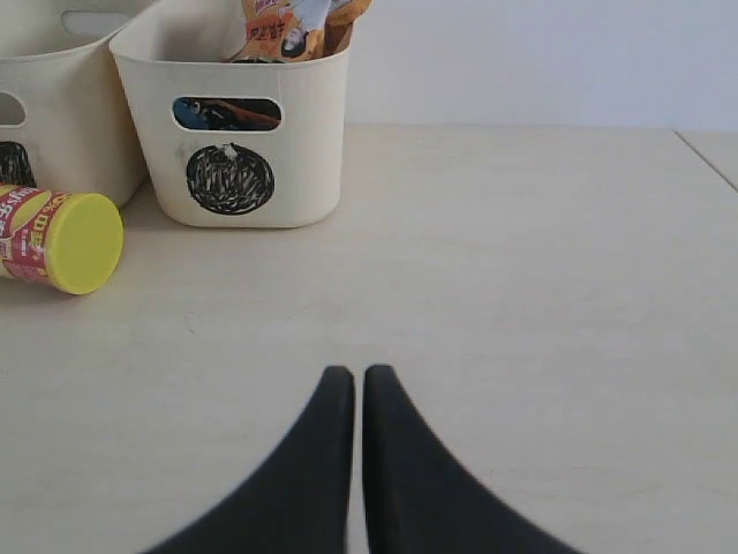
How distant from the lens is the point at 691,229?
1.623ft

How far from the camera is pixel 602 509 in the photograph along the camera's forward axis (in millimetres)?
282

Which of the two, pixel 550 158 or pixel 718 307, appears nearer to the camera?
pixel 718 307

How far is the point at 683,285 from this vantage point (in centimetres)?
42.9

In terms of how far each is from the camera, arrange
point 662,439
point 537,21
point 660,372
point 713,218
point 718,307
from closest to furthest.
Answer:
point 662,439 → point 660,372 → point 718,307 → point 713,218 → point 537,21

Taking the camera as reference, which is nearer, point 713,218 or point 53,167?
point 53,167

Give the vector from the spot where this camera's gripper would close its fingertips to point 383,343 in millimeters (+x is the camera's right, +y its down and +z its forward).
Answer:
(11, 27, 253)

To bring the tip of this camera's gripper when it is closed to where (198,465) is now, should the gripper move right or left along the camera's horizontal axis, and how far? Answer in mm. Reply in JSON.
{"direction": "left", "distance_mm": 87}

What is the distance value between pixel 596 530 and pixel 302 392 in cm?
16.8

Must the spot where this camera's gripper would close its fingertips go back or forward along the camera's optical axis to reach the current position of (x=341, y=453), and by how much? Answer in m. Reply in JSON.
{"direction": "back", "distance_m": 0.038}

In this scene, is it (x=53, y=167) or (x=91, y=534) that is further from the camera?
(x=53, y=167)

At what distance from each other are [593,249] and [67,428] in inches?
15.44

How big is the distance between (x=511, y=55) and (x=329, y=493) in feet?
2.040

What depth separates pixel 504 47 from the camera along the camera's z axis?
61.4 centimetres

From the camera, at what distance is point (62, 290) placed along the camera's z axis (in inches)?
15.22

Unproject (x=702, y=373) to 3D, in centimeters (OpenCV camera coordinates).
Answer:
(20.9, 7.5, 35.7)

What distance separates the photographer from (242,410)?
32.6 cm

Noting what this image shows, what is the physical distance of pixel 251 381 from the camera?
0.344m

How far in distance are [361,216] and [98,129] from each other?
0.728 ft

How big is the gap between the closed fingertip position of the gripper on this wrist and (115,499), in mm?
221

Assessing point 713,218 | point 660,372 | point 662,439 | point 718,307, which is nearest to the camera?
point 662,439

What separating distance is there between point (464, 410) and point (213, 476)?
14.1 cm

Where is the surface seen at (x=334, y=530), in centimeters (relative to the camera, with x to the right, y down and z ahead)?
(-0.4, 3.0, 6.3)

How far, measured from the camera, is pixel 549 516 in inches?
10.93

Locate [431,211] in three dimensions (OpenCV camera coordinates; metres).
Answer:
(0.058, -0.037, 0.509)

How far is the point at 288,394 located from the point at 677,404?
228mm

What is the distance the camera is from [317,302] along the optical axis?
40.5 cm
